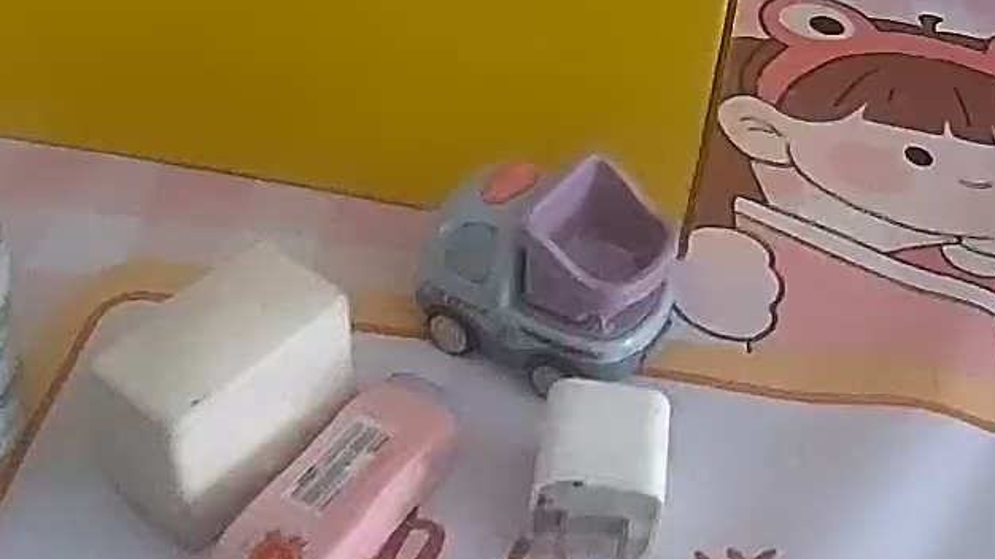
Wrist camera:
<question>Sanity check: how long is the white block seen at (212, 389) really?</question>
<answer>6.1 cm.</answer>
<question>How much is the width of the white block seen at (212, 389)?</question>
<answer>4.4 cm.</answer>
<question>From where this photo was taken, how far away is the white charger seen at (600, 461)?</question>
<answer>24.0 cm.</answer>
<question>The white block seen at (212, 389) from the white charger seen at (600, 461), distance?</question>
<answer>7.9 cm.</answer>
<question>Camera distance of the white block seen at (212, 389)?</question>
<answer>22.7 cm.</answer>
